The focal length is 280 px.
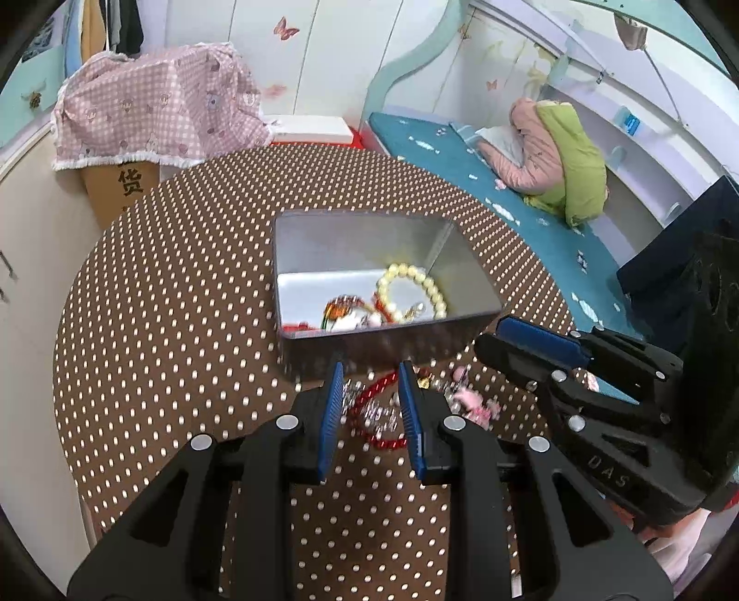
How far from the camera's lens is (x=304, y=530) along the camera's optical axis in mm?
125

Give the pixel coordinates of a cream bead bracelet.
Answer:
(412, 288)

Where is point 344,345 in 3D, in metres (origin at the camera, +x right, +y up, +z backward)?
(-0.013, -0.025, -0.149)

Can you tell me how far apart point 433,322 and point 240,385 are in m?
0.132

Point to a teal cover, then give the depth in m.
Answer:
(462, 157), 1.239 m

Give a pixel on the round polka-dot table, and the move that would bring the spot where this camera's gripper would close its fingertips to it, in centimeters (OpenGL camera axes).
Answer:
(184, 300), offset (-15.0, 3.4, -6.5)

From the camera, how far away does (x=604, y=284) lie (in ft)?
3.069

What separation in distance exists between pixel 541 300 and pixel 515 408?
0.154 metres

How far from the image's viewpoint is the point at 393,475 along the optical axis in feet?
0.522

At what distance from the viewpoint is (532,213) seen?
3.588 feet

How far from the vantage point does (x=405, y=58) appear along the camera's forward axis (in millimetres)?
1085

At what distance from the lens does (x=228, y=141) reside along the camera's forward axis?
956 millimetres

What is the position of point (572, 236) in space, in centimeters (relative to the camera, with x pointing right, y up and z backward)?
(98.3, 30.2, -109.5)

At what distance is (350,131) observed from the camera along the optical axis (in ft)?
3.973

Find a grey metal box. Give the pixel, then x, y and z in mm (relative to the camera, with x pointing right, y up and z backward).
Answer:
[369, 341], at (0, -23, -154)

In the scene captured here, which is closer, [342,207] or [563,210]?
[342,207]

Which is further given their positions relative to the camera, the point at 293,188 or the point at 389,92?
the point at 389,92

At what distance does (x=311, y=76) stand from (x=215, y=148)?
2.079ft

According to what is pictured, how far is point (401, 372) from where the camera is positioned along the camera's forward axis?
10.9 centimetres

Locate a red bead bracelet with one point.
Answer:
(376, 413)

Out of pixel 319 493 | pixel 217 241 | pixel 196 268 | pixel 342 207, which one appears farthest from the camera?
pixel 342 207

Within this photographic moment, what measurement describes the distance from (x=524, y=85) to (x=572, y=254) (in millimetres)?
1242
